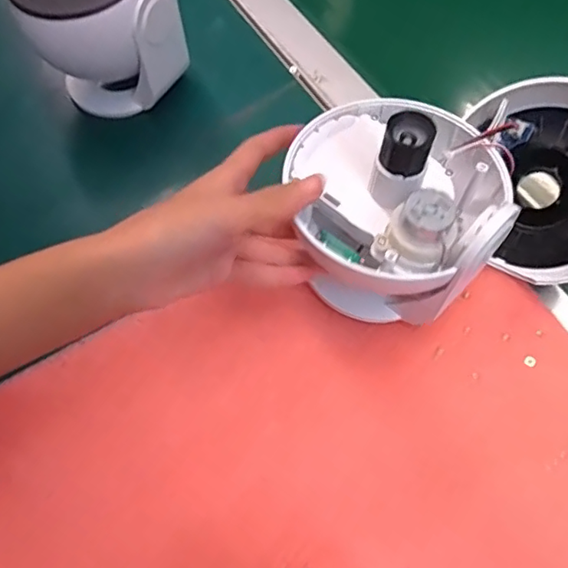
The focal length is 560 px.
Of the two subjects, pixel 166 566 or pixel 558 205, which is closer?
pixel 166 566

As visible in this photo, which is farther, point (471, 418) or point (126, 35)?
point (126, 35)

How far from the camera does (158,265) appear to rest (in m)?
0.28

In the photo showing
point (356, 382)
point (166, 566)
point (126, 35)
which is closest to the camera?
point (166, 566)

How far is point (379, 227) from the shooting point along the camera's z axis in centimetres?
29.4

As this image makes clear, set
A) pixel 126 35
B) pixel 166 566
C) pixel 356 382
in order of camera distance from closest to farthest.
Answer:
pixel 166 566 < pixel 356 382 < pixel 126 35

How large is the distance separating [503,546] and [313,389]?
4.87 inches

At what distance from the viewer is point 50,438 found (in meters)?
0.32

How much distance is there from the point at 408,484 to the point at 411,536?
25 millimetres

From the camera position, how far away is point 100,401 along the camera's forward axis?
33.3cm

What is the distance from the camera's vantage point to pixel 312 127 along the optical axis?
320mm

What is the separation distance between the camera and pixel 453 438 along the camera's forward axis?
320mm

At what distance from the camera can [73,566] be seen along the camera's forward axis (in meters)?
0.30

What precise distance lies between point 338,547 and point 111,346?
172 millimetres

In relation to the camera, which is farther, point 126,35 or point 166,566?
point 126,35

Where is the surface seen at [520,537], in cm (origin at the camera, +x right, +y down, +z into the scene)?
(12.0, 12.8, 29.3)

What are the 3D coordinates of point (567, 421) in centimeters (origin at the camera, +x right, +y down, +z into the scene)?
(15.6, 7.5, 31.9)

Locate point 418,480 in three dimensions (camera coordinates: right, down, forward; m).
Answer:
(0.072, 0.106, 0.309)

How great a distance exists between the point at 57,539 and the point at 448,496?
211mm

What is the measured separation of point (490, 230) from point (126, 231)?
0.568 feet

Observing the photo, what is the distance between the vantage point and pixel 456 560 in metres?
0.29

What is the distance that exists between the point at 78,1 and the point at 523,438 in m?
0.38

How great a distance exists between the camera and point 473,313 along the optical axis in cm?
35.0
